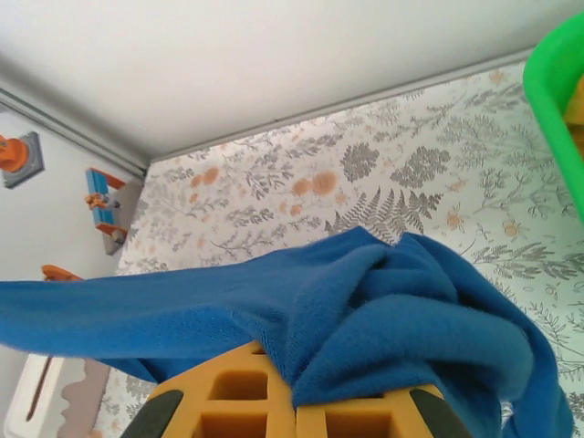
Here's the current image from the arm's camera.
(1) So how far is the surface at x=537, y=33 from the surface at x=519, y=187?
A. 21.1 centimeters
B. 31.0 centimeters
Solution: A
(2) Let me know the depth of the surface at x=537, y=33.
A. 179.5 centimeters
B. 43.9 centimeters
C. 88.8 centimeters
Solution: B
(3) What is the distance between the camera and the surface at x=72, y=120?
A. 76.5 centimeters
B. 143.1 centimeters
C. 267.6 centimeters
Solution: A
(4) What's the camera's distance to the surface at x=358, y=343?
A. 11.1 centimeters
B. 4.5 centimeters
C. 2.8 centimeters
D. 7.0 centimeters
Solution: D
